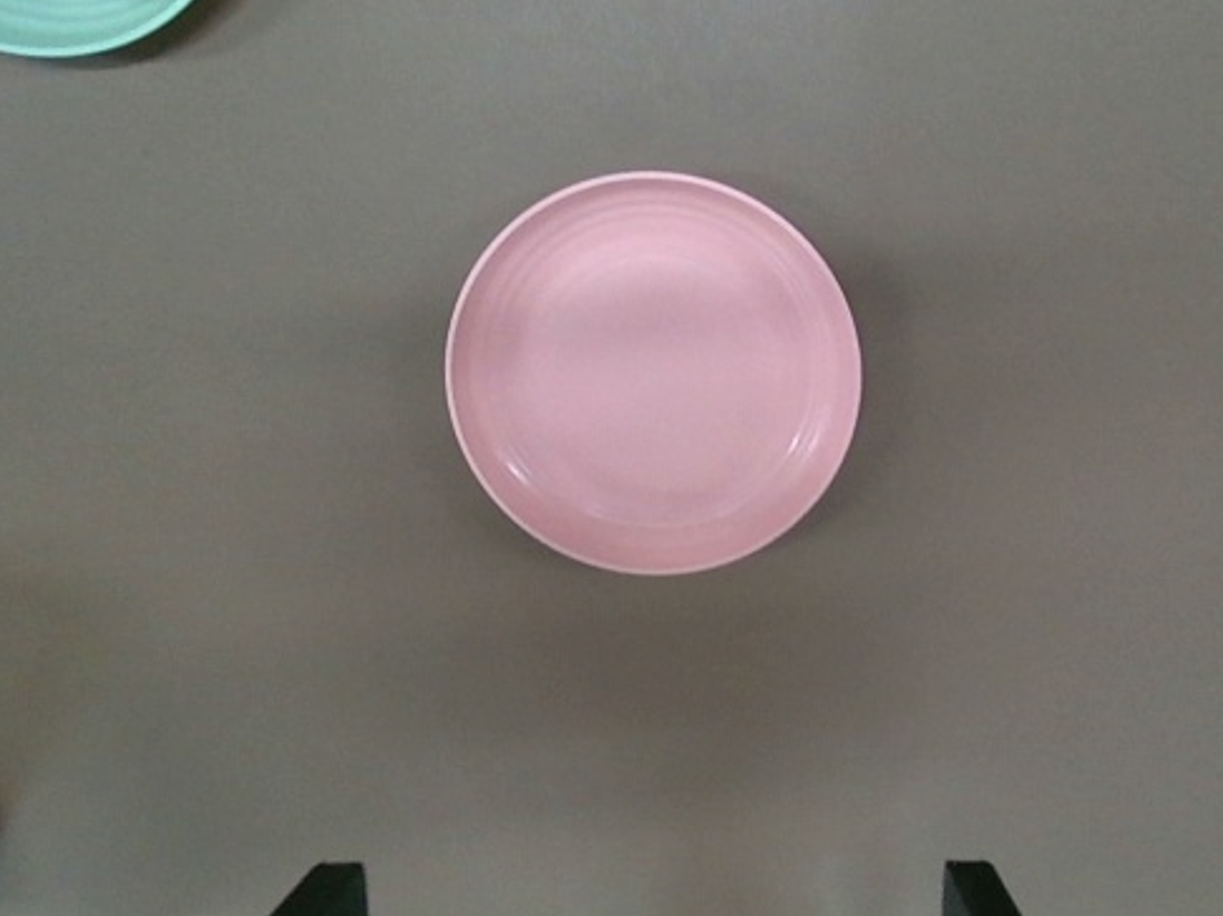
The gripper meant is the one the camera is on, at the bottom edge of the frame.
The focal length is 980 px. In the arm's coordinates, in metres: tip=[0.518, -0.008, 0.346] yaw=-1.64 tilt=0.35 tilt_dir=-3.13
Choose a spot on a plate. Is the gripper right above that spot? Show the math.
Plate: at (653, 371)
Where the gripper would land: (674, 342)
Error right in the picture ≈ -0.011 m
Error up in the picture ≈ -0.015 m
Picture right, in the arm's axes = (cos(yaw), sin(yaw)) = (cos(-1.64), sin(-1.64)) = (-0.069, -0.998)
Picture up, in the arm's axes = (-sin(yaw), cos(yaw)) = (0.998, -0.069)
Move = error right · picture right + error up · picture up = -0.011 · (-0.069, -0.998) + (-0.015) · (0.998, -0.069) = (-0.014, 0.012) m
Goal = tip + move = (0.518, -0.008) + (-0.014, 0.012) = (0.504, 0.004) m
Length of the move = √((-0.014)² + 0.012²) = 0.018 m
Lined up (within 0.02 m)? 0.018 < 0.02, so yes
